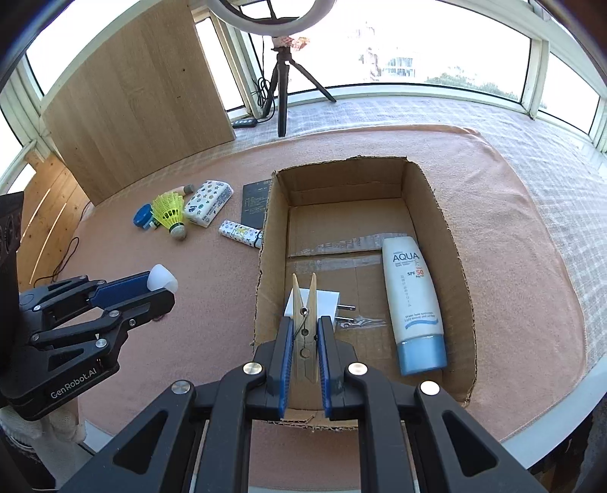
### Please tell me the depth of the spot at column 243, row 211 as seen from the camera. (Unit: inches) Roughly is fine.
~13 inches

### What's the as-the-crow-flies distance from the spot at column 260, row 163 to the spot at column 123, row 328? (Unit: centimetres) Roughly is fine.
~35 centimetres

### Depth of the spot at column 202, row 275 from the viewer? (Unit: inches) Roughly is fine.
~11 inches

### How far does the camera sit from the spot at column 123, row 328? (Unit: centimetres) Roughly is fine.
~10 centimetres

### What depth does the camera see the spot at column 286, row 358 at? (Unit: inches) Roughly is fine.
~3 inches

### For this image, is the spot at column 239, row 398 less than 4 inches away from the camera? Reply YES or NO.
YES

